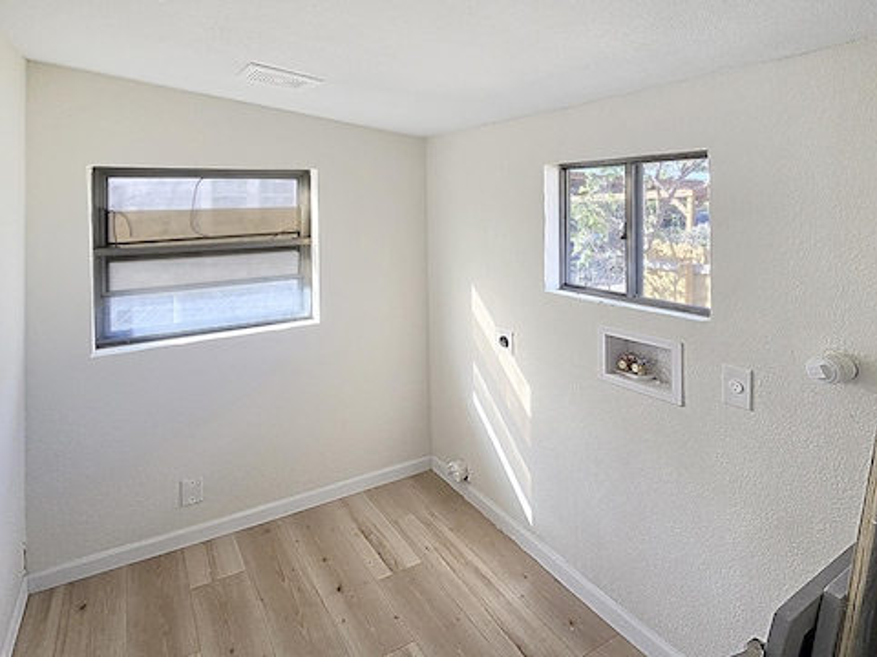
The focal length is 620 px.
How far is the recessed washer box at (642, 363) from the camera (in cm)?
228.9
